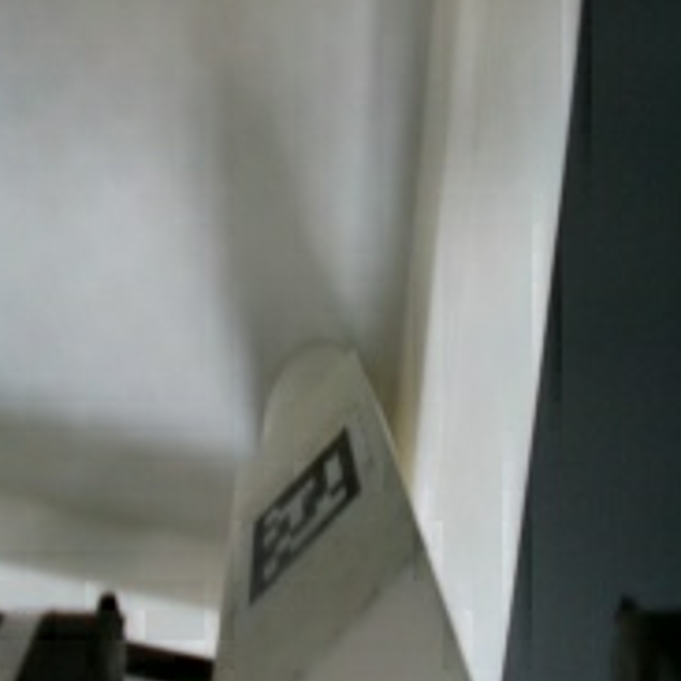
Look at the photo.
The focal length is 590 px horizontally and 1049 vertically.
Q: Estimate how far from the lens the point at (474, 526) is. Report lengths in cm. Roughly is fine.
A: around 14 centimetres
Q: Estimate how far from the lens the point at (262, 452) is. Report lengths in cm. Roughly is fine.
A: around 13 centimetres
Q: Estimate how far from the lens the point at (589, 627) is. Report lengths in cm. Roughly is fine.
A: around 17 centimetres
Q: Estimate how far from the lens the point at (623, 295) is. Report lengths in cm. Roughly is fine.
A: around 16 centimetres
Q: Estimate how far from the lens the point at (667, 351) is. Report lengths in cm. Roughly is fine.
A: around 17 centimetres
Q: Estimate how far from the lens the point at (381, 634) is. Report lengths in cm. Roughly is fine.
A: around 7 centimetres
